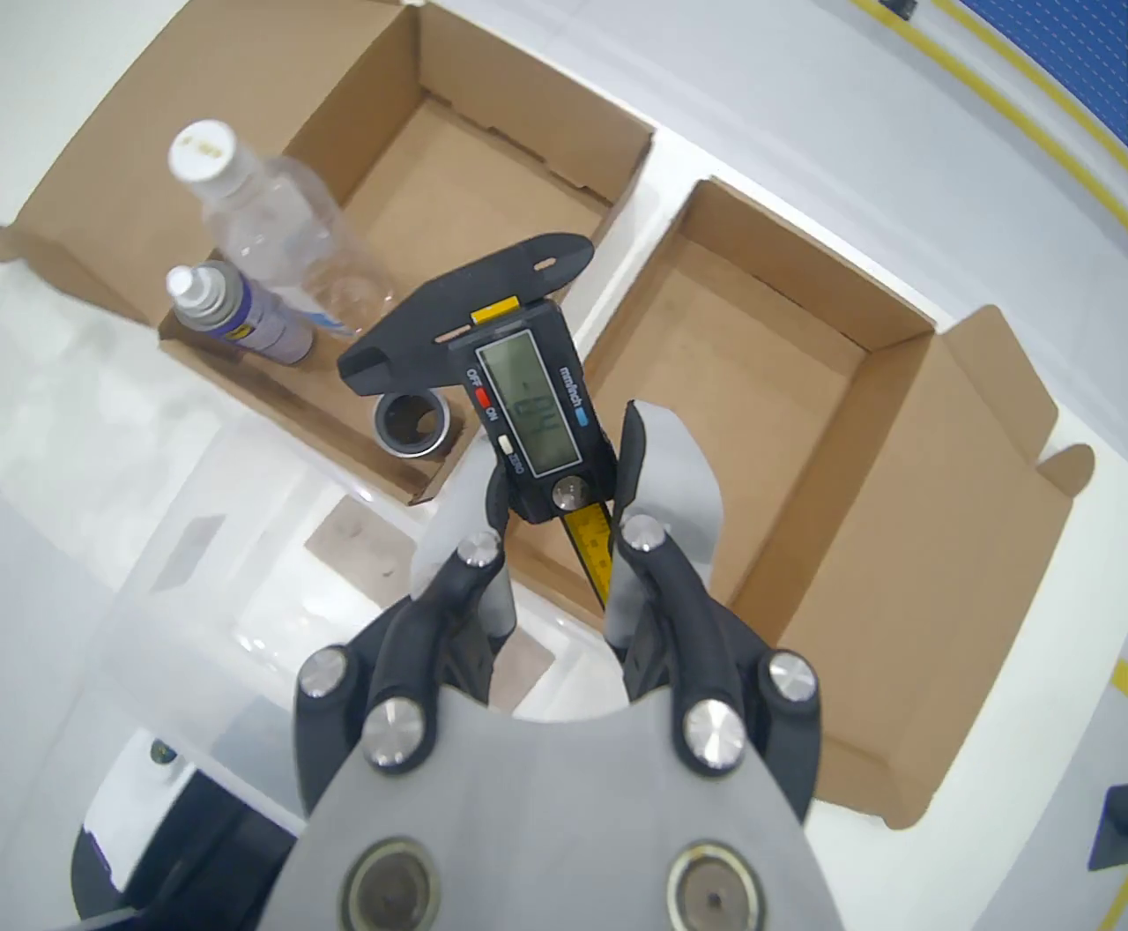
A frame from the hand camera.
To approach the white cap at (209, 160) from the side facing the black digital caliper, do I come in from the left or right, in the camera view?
right

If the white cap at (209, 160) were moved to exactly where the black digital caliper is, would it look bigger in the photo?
yes

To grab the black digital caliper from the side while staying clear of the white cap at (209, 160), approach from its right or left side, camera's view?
right

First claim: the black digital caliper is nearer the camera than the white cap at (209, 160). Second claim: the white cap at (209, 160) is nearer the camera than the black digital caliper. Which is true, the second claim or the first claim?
the first claim

